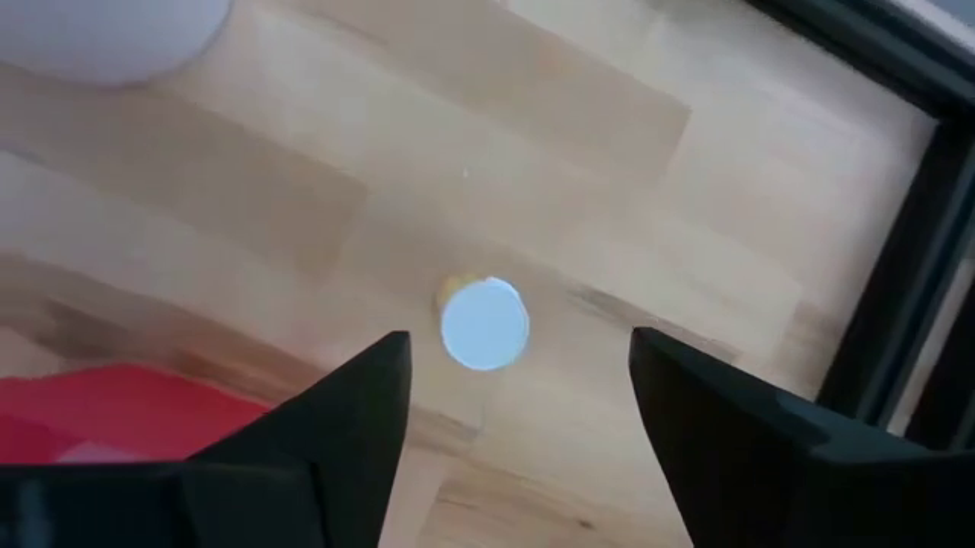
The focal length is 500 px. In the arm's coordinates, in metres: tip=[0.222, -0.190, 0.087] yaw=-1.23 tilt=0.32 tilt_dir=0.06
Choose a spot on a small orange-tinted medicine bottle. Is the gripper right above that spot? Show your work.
Small orange-tinted medicine bottle: pixel (486, 323)
Where the gripper would land: (510, 328)
Gap right in the picture ≈ -0.007 m
Gap up in the picture ≈ 0.001 m
Picture right, in the arm's axes = (cos(yaw), sin(yaw)) = (cos(-1.23), sin(-1.23)) = (0.334, -0.942)
Picture up, in the arm's axes = (-sin(yaw), cos(yaw)) = (0.942, 0.334)
Move = gap right × picture right + gap up × picture up = -0.007 × (0.334, -0.942) + 0.001 × (0.942, 0.334) = (-0.001, 0.007) m
Goal = tip + move = (0.222, -0.190) + (-0.001, 0.007) = (0.221, -0.183) m
Distance to move = √((-0.001)² + 0.007²) = 0.007 m
Lined up (within 0.02 m)? 0.007 < 0.02, so yes
